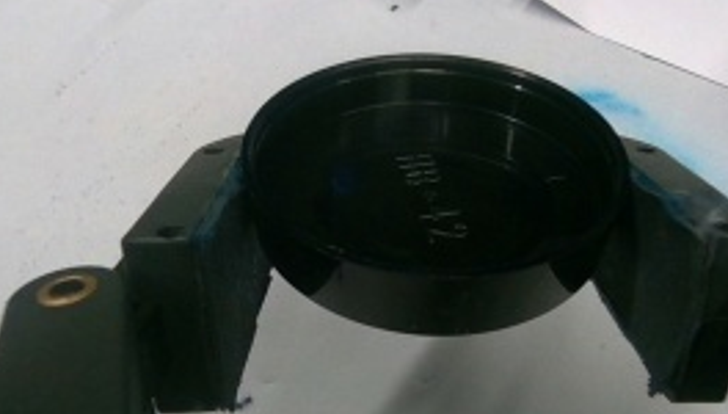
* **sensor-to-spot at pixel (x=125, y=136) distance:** 18.3 cm
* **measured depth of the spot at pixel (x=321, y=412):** 13.3 cm
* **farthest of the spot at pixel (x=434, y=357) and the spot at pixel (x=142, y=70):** the spot at pixel (x=142, y=70)
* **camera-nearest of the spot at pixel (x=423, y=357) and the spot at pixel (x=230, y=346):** the spot at pixel (x=230, y=346)
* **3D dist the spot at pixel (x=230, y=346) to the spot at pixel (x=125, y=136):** 12.1 cm
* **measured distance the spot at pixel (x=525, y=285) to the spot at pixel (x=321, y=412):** 7.3 cm
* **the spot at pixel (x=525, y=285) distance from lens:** 7.7 cm
